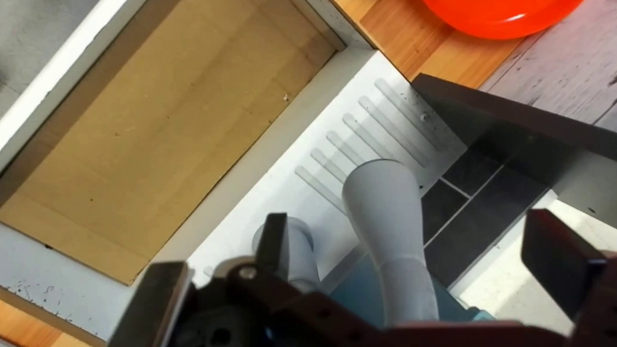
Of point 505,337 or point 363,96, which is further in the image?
point 363,96

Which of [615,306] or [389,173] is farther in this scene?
[389,173]

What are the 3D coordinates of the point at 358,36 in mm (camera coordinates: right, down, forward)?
(39, -106, 336)

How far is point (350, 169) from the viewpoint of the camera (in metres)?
0.346

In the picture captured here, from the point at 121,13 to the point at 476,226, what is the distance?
0.293 metres

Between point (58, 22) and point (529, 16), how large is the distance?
2.610 feet

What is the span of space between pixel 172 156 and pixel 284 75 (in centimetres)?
13.0

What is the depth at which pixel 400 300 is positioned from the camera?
15.1 centimetres

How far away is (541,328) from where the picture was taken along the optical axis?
3.66 inches

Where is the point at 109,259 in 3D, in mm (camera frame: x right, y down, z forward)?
(-193, 84, 435)

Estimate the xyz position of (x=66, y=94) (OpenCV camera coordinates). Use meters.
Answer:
(-0.201, -0.066, 0.375)

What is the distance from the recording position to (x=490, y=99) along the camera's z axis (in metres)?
0.248

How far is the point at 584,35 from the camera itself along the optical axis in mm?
286

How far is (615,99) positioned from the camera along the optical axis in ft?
0.762

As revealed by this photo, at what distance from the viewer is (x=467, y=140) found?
1.095 feet

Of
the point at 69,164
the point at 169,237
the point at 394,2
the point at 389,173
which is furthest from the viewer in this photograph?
the point at 169,237

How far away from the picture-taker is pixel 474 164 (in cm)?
33.5

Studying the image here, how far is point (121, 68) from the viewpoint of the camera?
1.252 feet

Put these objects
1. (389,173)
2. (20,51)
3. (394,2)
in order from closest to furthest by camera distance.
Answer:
(389,173)
(394,2)
(20,51)

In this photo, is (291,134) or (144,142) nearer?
(291,134)

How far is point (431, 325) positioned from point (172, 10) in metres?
0.356

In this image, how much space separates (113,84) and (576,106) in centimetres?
35.4

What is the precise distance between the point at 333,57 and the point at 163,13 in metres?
0.152
